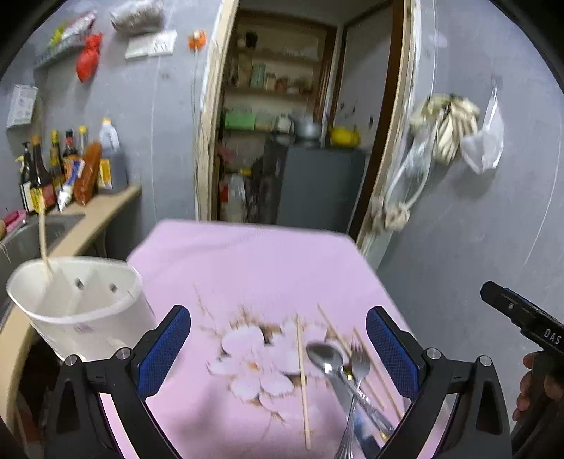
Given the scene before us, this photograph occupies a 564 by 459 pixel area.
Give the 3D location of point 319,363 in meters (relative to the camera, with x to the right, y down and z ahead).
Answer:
(0.049, 0.140, 0.230)

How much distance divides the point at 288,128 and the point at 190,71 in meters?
1.34

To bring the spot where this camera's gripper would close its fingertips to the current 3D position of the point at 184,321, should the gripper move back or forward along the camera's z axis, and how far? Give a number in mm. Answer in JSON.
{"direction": "back", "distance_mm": 32}

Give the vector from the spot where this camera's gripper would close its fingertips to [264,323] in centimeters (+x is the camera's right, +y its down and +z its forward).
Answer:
(-1.8, 6.6, 14.0)

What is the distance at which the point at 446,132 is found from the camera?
1.551ft

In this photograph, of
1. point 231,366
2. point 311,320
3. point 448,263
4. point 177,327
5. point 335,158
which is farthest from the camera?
point 335,158

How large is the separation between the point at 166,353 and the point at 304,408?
0.17 m

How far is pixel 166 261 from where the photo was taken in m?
0.33

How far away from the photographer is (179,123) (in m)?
0.54

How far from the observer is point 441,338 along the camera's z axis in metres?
0.57

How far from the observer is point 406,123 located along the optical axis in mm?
628

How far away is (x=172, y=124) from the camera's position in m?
0.54

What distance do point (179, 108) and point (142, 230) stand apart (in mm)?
452

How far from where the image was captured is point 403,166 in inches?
24.20

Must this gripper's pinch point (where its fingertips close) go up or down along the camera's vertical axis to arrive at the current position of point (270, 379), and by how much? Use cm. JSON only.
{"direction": "down", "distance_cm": 11.0}

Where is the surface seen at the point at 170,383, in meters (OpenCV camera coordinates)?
(-0.117, 0.148, 0.179)

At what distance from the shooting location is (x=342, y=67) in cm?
125.6

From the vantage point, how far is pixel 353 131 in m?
1.09

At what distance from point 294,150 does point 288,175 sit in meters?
0.14

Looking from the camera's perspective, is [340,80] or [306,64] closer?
[340,80]

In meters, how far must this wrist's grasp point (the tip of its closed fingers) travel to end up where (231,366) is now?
0.14

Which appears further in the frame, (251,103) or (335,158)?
(251,103)

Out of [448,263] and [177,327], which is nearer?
[177,327]

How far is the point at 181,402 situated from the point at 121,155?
66.7 cm

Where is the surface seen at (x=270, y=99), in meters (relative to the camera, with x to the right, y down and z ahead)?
(-0.067, -1.289, 1.602)

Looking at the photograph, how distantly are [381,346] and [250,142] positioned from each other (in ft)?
6.45

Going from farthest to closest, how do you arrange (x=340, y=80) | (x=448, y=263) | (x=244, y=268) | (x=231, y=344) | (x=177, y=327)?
(x=340, y=80) > (x=448, y=263) > (x=244, y=268) > (x=231, y=344) > (x=177, y=327)
